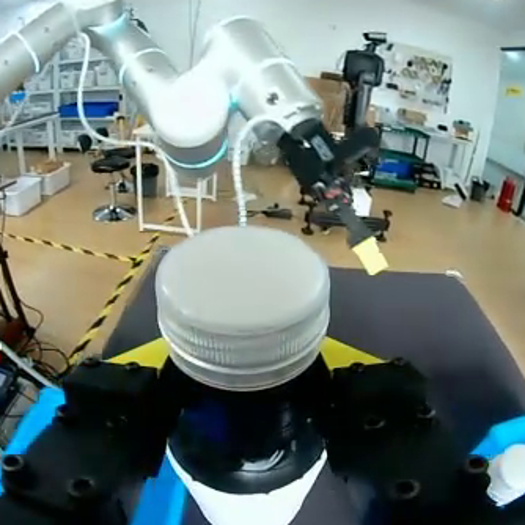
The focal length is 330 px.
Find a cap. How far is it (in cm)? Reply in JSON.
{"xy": [241, 291], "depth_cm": 7.5}
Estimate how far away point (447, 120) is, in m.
4.155
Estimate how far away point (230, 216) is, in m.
2.720
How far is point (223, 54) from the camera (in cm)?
39.9
